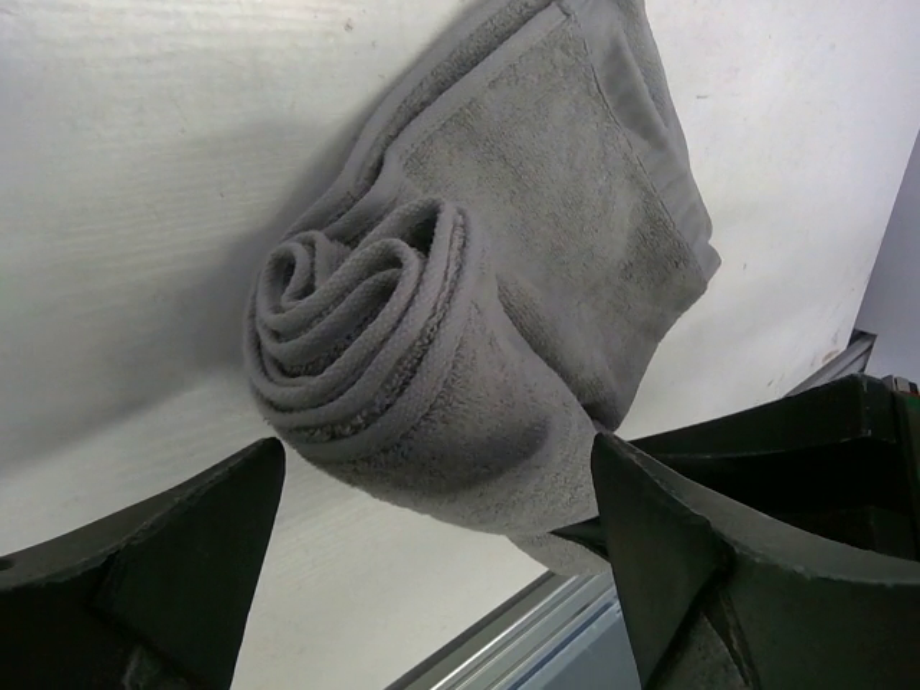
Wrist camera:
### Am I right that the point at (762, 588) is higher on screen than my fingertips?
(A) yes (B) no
B

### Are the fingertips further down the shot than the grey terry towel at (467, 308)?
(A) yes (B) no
A

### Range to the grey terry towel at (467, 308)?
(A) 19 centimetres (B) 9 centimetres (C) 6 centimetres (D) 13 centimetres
D

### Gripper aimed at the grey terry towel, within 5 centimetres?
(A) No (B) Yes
B

